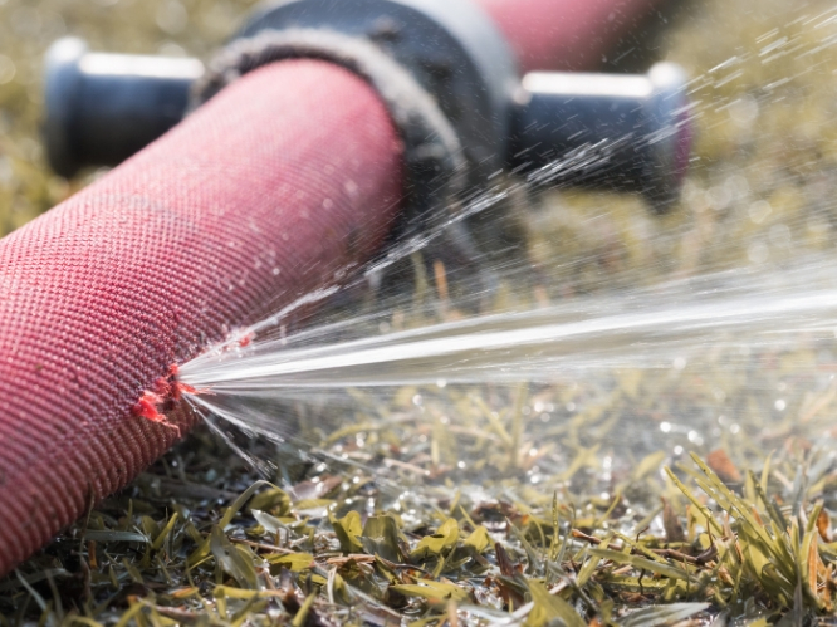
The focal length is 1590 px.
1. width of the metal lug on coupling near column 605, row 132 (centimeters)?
I'd say 2.7 cm.
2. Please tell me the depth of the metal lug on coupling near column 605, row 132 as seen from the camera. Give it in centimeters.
Around 37.0 cm.
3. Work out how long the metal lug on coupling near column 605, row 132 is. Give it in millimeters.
Around 42 mm, longest side.
